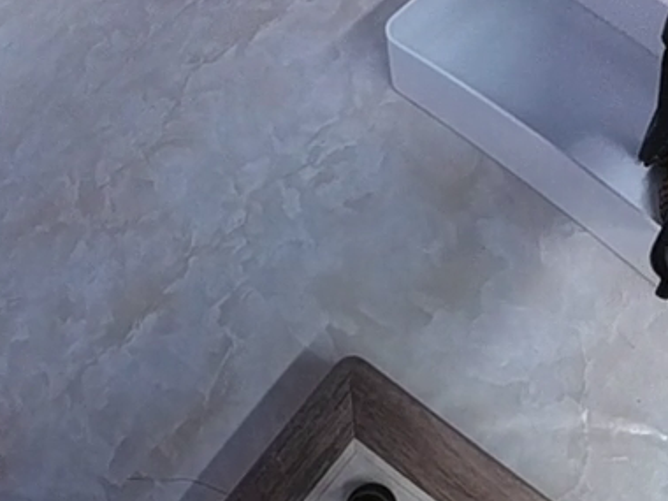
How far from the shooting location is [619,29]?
0.264 meters

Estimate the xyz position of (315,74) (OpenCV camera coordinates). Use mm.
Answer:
(-9, -79, 274)

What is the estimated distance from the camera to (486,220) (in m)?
0.242

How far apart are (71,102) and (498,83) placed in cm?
20.3

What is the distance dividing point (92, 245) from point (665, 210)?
0.791ft

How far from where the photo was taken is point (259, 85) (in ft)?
0.903

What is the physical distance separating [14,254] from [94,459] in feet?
0.338

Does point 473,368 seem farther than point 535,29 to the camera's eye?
No

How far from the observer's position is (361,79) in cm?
27.0

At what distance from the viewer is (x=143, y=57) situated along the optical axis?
290 millimetres

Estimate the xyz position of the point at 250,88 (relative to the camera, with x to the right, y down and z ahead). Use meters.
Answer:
(-0.038, -0.074, 0.275)

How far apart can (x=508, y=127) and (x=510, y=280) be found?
5.9 cm

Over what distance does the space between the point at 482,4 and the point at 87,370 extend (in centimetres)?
24.1

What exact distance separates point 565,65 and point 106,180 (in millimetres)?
212

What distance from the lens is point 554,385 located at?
217 mm

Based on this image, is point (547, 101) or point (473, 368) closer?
point (473, 368)

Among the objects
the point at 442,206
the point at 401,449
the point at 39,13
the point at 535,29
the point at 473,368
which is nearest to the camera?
the point at 401,449

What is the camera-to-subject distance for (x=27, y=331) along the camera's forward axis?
24.9cm

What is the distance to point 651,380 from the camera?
21.3 centimetres

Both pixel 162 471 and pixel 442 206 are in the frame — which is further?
pixel 442 206

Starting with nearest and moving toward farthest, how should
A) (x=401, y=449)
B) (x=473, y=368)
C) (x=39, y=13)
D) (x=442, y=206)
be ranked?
1. (x=401, y=449)
2. (x=473, y=368)
3. (x=442, y=206)
4. (x=39, y=13)

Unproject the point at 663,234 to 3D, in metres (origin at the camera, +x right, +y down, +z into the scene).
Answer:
(0.080, -0.005, 0.137)

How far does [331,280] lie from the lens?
241 mm
